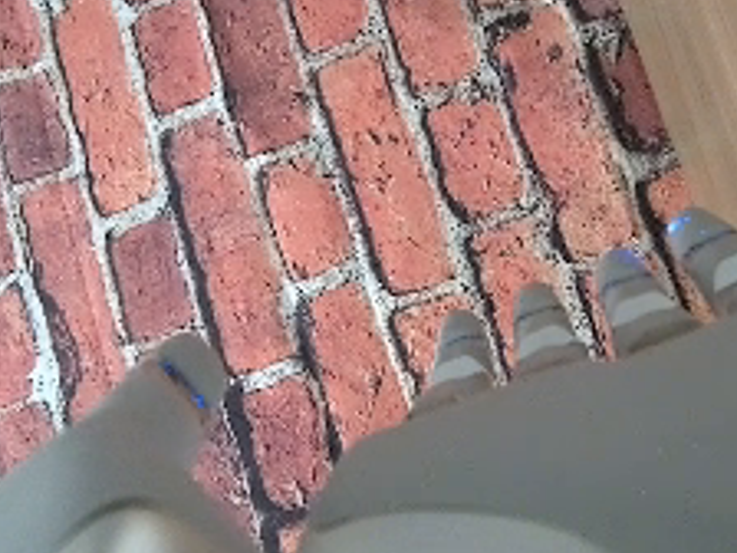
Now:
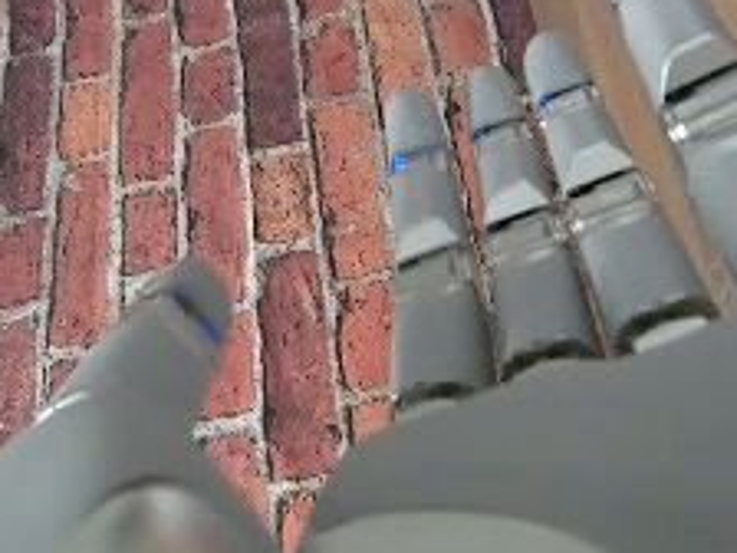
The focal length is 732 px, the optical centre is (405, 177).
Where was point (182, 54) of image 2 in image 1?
out of view
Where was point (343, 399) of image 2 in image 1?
[306, 64]
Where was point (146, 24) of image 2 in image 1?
out of view
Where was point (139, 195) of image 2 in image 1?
out of view
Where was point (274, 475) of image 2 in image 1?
[248, 151]
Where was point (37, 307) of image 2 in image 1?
out of view
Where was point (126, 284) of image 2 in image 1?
out of view
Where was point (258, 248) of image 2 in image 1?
out of view
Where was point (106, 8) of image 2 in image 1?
out of view
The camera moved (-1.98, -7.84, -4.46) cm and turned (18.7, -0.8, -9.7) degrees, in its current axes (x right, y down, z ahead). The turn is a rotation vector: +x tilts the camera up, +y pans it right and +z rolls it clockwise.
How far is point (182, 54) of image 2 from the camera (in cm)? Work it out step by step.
In image 1: out of view, so can't triangulate
Estimated depth ≈ 81.3 cm
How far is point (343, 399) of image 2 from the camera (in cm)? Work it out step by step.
In image 1: (306, 64)
Lens distortion: small, but non-square pixels can throw off triangulation
Estimated depth ≈ 63.0 cm
